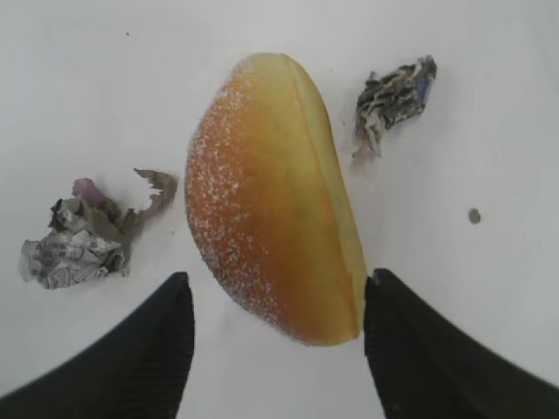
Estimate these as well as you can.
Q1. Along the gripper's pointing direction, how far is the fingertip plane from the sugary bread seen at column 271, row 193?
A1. 34mm.

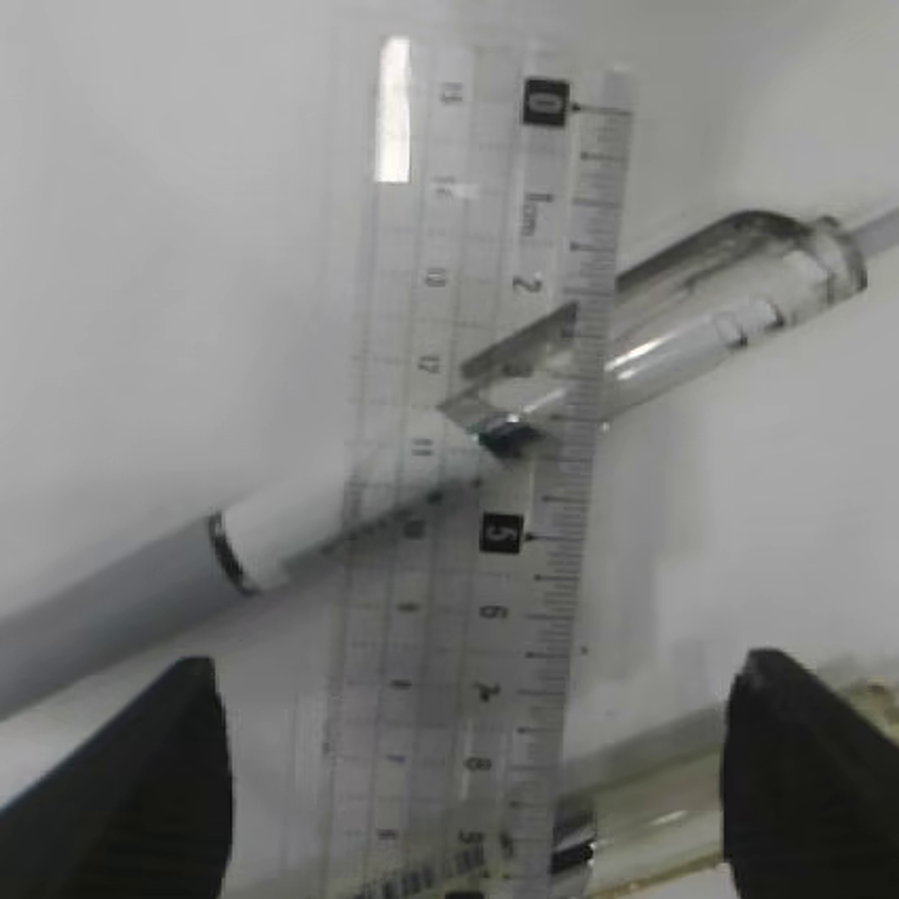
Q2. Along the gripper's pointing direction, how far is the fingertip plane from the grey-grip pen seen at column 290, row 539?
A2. 12mm.

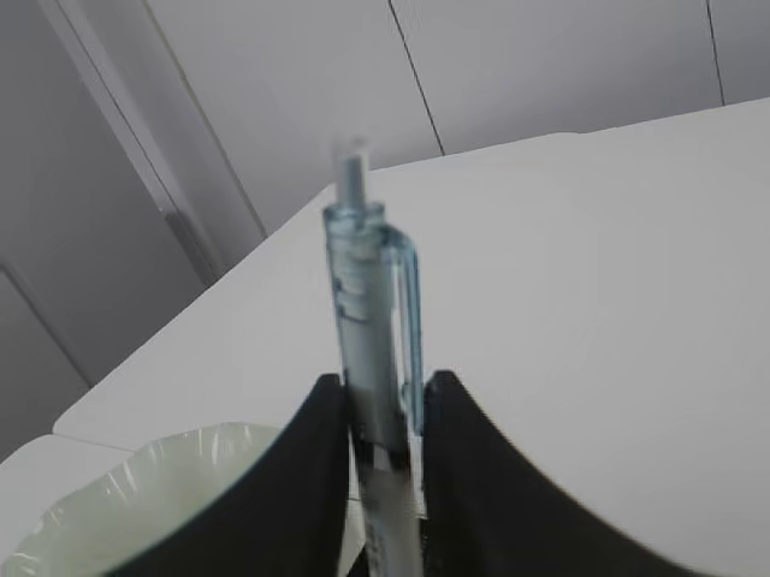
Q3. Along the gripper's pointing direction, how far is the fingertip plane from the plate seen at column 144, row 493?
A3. 202mm.

